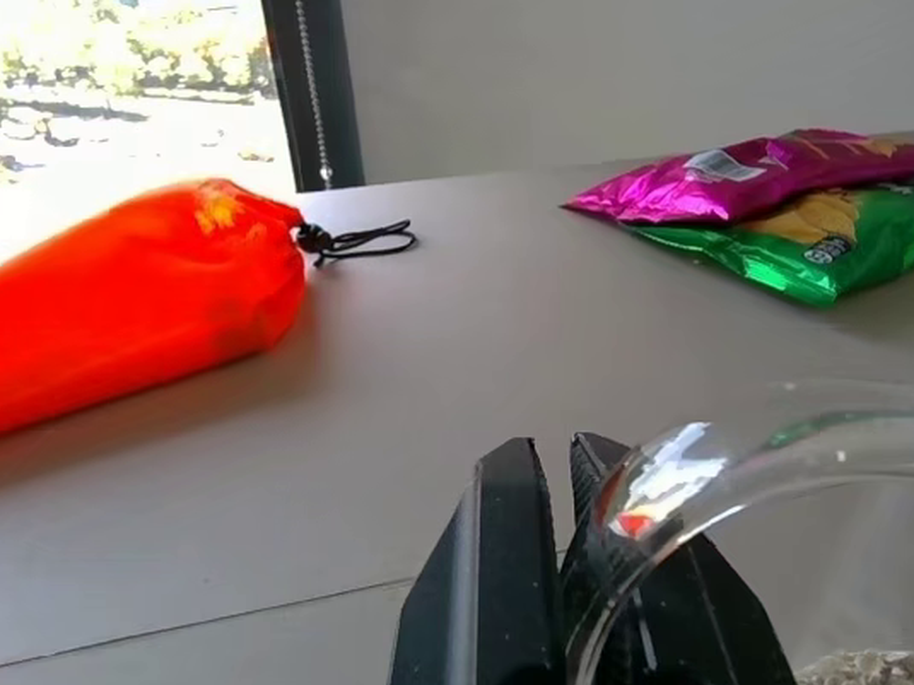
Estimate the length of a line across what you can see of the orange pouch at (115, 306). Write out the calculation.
Physical size ≈ 7.2 cm
Endpoints: (89, 219), (140, 387)
Apparent size = sqrt((140 - 89)^2 + (387 - 219)^2) = 176 px
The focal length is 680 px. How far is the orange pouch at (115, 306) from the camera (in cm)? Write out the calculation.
Depth = focal length * physical size / apparent size = 680 * 7.2 / 176 = 27.8 cm
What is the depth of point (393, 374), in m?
0.279
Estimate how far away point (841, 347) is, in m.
0.284
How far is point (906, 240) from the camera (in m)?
0.326
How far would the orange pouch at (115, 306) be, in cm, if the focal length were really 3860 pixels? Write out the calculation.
Depth = focal length * physical size / apparent size = 3860 * 7.2 / 176 = 157.9 cm
